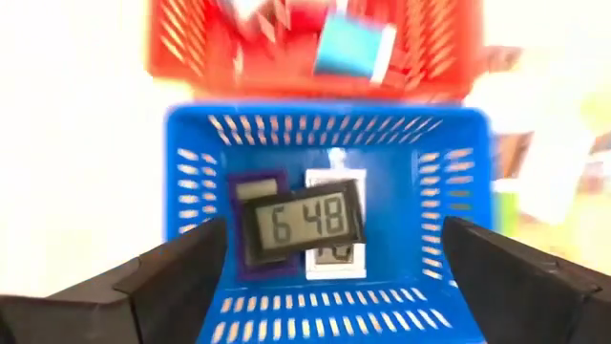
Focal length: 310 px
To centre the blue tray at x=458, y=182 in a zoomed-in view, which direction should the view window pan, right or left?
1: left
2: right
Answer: 2: right
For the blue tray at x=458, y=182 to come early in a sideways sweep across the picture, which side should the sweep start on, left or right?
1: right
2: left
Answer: 1: right
